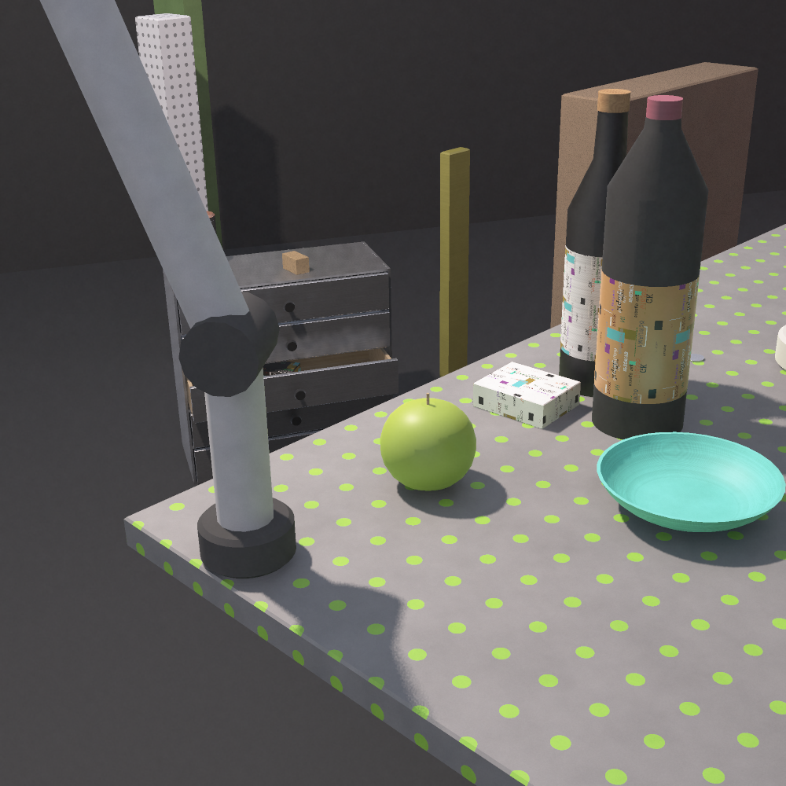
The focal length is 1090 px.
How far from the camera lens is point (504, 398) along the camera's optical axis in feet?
3.54

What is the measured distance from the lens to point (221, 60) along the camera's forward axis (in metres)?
4.12

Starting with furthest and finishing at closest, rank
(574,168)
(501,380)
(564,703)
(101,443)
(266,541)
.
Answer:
1. (101,443)
2. (574,168)
3. (501,380)
4. (266,541)
5. (564,703)

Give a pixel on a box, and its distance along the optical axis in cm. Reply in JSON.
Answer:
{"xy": [527, 394], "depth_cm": 106.9}

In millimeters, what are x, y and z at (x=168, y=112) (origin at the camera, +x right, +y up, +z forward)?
(-622, 778, 3026)

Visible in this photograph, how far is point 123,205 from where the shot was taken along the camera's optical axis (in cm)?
423.3

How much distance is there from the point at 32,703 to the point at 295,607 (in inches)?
54.03

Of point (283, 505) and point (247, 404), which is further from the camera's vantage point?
point (283, 505)

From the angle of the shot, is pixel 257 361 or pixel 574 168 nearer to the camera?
pixel 257 361

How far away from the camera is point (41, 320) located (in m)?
3.74

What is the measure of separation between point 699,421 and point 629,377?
11.0 centimetres

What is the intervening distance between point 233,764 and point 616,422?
110.9 centimetres

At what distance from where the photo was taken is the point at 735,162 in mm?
2674

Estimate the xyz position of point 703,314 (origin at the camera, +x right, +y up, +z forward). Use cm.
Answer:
(37.9, 9.6, 133.2)

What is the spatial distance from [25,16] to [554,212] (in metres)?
2.28

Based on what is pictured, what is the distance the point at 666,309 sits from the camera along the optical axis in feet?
3.20

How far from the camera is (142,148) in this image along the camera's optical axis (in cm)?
71.9

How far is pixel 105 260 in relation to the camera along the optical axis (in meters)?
4.30
